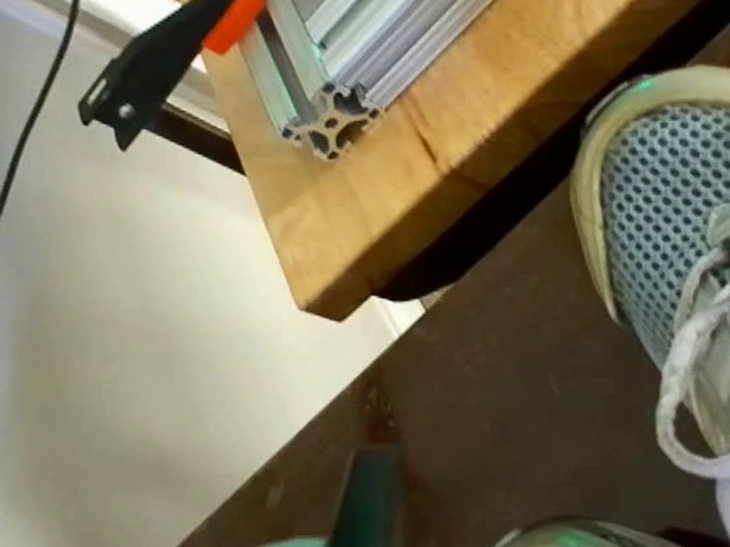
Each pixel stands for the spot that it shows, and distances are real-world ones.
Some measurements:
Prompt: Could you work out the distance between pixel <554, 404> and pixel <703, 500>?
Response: Approx. 67 millimeters

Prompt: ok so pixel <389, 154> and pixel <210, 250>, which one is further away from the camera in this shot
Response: Pixel <210, 250>

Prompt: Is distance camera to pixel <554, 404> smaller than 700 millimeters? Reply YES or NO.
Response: YES

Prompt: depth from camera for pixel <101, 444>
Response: Approx. 837 millimeters

